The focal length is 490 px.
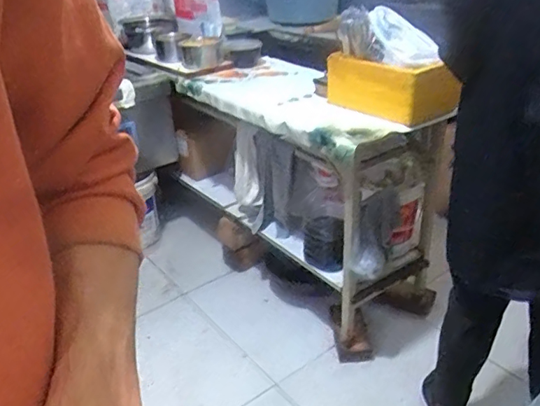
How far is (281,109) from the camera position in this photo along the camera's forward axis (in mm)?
1584

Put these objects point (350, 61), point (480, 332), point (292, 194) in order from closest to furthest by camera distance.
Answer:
point (480, 332) → point (350, 61) → point (292, 194)

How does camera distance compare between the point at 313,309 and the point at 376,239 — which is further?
the point at 313,309

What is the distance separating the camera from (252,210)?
1.95 metres

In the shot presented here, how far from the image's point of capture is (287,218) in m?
1.79

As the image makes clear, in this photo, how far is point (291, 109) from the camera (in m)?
1.57

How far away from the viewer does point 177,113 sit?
2.14 meters

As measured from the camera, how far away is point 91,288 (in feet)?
1.03

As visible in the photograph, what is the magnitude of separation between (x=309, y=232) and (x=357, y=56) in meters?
0.60

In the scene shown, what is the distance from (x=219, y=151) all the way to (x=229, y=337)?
771 mm

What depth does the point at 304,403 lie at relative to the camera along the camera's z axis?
5.678 feet

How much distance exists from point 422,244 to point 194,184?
1021mm

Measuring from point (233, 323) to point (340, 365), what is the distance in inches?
21.62

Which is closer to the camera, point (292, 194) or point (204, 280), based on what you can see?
point (292, 194)

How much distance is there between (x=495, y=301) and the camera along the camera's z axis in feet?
3.84

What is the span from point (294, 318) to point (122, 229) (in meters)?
1.61

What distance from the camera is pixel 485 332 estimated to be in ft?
4.13

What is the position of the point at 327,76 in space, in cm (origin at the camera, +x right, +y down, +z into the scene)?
(19.1, -42.3, 165.1)

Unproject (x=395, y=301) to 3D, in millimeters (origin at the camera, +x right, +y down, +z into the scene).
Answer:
(512, 401, 2010)

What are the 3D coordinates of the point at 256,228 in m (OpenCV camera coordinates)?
(-0.054, 0.101, 1.948)

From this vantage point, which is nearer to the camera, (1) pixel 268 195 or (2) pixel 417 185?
(2) pixel 417 185

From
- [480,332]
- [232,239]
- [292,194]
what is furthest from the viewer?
[232,239]

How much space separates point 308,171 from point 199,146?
2.360 feet
